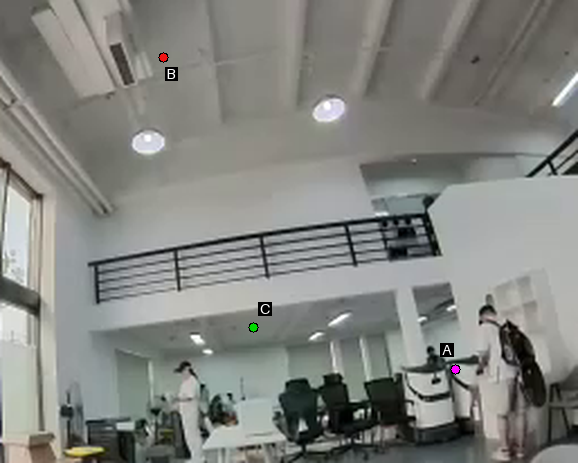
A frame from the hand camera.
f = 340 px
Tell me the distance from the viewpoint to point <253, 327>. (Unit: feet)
Estimated at 20.0 feet.
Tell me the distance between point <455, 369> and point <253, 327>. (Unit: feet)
Close to 11.2 feet.
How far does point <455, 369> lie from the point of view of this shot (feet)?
Estimated at 16.2 feet.
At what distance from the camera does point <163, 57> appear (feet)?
Somewhere near 15.9 feet.
